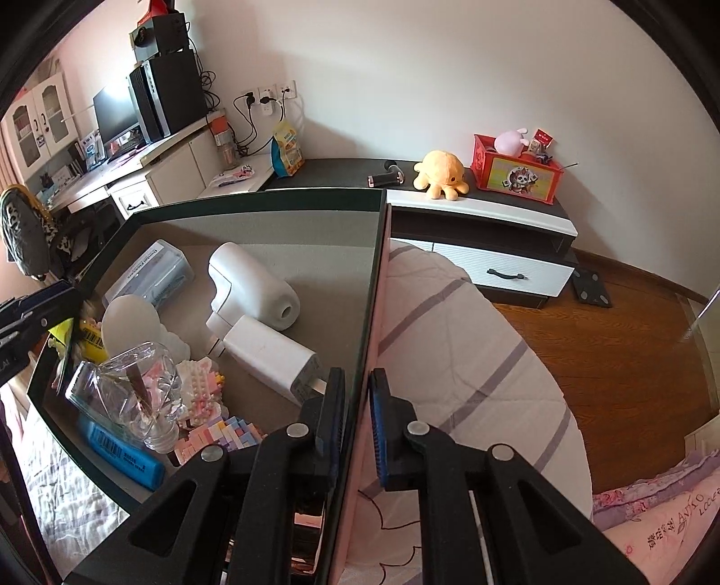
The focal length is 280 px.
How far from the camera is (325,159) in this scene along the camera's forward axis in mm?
1106

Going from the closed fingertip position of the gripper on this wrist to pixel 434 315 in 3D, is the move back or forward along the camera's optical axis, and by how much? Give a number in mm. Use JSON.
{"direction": "forward", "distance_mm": 54}

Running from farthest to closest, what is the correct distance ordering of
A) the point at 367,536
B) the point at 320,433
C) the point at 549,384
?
the point at 549,384, the point at 367,536, the point at 320,433

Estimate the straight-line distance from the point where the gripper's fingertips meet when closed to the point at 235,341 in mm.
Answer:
67

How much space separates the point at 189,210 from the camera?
0.728 ft

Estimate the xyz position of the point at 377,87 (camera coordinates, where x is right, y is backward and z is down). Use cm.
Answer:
(9.0, -82.0, -85.4)

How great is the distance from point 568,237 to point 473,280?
42.3cm

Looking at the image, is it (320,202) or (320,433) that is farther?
(320,202)

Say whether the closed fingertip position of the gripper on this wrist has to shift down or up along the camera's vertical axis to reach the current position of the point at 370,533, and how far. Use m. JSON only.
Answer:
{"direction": "down", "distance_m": 0.078}

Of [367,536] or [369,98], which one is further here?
[369,98]

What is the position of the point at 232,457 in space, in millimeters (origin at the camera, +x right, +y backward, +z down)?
(-37, -69, 45)

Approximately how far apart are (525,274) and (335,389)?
1052mm

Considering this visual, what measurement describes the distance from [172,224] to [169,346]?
6.07 inches

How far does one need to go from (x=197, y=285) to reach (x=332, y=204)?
0.138 metres

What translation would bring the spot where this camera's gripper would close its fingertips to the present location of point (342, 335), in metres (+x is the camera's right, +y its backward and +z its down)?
(-0.009, -0.051, -0.019)

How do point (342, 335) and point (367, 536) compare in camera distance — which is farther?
point (342, 335)

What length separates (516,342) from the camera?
16.5 centimetres

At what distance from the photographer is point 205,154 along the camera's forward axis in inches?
36.37

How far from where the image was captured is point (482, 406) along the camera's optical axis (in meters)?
0.142

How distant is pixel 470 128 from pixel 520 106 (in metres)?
0.246

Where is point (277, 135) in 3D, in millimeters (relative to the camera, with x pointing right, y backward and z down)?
(-295, -885, -663)

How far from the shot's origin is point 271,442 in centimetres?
7.1

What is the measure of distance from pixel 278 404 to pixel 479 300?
0.505ft

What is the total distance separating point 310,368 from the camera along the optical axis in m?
0.131

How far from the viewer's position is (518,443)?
0.125 m

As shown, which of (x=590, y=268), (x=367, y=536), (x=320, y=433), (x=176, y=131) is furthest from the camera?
(x=590, y=268)

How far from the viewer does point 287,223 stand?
0.223 m
